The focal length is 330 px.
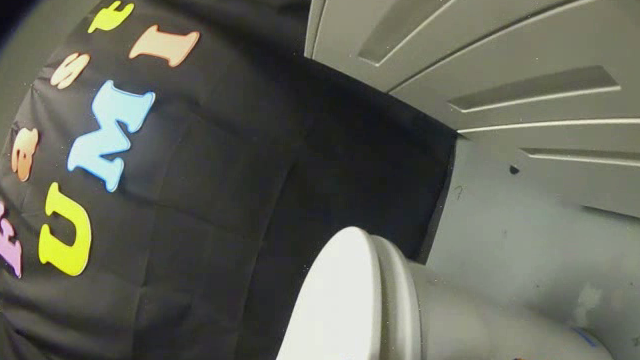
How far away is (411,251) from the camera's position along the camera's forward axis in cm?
114.5

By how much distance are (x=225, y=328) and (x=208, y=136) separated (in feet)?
2.371

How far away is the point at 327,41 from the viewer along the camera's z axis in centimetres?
36.9

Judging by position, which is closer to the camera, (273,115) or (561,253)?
(561,253)

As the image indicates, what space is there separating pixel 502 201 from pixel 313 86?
0.788m

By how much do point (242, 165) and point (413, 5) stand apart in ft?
3.032

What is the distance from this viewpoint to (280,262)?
3.449ft

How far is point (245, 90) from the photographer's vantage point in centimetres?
111.2

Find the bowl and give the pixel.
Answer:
(480, 358)

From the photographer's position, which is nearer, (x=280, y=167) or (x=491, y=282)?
(x=491, y=282)

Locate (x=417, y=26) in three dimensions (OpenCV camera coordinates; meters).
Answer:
(0.069, -0.153, 0.245)

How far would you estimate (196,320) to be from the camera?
983mm

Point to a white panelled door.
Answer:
[579, 58]

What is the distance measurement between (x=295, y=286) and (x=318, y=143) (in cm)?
55.2

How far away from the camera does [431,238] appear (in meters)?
1.128

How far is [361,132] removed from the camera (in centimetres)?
117.2

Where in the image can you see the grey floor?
(630, 256)

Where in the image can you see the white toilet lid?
(340,326)

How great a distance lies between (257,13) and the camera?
1.085 m

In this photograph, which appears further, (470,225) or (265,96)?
(265,96)

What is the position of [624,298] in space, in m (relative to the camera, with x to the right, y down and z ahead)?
(0.532, 0.234, 0.358)
